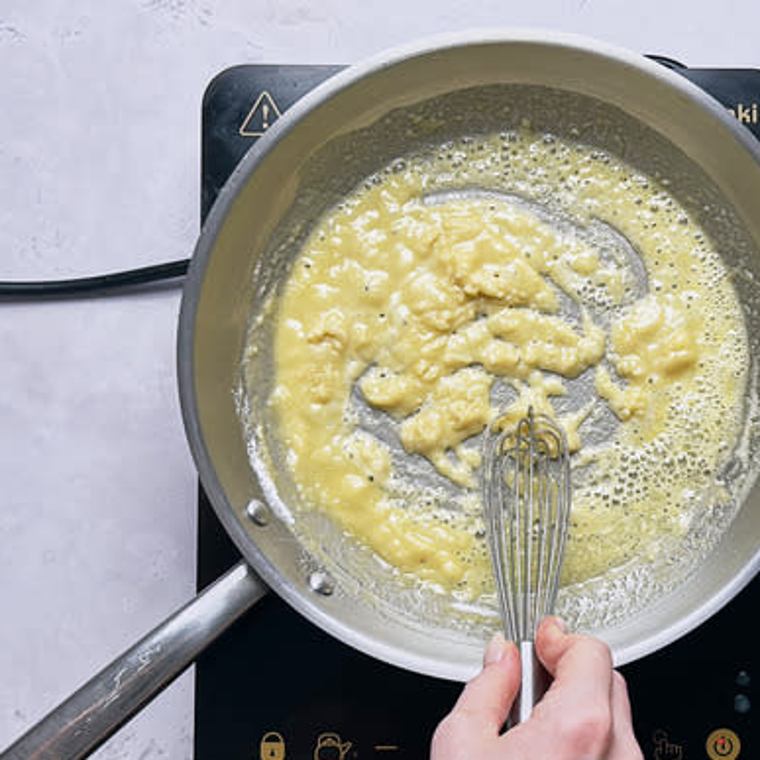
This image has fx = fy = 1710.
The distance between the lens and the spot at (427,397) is seventy-nine centimetres.
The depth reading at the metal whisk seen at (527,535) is seventy-seven centimetres.
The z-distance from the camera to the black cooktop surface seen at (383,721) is seventy-eight centimetres.
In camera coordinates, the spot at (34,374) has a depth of eighty-one centimetres.
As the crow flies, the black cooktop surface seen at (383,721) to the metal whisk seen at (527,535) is eleven centimetres.
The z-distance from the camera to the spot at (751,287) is seventy-eight centimetres.
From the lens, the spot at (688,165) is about seventy-eight centimetres away.
